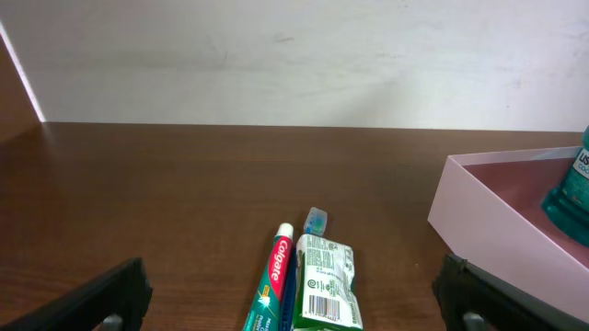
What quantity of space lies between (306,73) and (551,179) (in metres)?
0.409

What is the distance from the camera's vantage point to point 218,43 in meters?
0.544

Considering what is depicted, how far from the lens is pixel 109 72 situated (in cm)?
57.5

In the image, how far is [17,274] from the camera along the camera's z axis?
293mm

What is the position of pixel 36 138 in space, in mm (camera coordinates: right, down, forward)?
(-491, -53, 560)

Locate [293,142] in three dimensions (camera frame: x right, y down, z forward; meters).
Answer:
(-0.005, -0.046, 0.561)

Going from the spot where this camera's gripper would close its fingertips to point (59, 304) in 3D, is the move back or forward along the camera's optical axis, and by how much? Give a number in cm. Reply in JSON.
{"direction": "back", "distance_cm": 3.1}

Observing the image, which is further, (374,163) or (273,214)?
(374,163)

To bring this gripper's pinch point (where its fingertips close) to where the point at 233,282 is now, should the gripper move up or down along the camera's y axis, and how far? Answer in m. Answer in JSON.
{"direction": "down", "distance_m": 0.079}

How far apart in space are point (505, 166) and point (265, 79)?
417 millimetres

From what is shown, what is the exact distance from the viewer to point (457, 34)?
527mm

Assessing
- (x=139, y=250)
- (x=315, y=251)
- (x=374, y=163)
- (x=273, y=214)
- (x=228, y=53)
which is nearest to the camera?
(x=315, y=251)

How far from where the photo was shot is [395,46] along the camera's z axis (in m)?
0.540

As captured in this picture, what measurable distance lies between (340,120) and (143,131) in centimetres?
39.9

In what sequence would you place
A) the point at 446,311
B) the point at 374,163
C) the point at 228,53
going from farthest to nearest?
the point at 228,53 → the point at 374,163 → the point at 446,311

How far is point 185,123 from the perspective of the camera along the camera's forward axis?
2.058ft

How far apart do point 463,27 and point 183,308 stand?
600mm

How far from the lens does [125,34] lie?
1.766 ft

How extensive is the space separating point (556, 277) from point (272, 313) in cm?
20.5

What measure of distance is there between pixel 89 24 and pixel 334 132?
0.492 meters

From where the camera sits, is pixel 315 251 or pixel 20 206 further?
pixel 20 206

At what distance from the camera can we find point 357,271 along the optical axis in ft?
0.997

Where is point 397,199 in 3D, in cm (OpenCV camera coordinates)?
(14.0, 4.5, 41.2)

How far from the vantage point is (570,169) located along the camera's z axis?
349 mm

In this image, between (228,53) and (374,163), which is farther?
(228,53)

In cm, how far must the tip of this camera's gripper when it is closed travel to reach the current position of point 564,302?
21.0

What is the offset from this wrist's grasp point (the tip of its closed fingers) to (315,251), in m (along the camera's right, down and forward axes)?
(0.019, 0.043, 0.175)
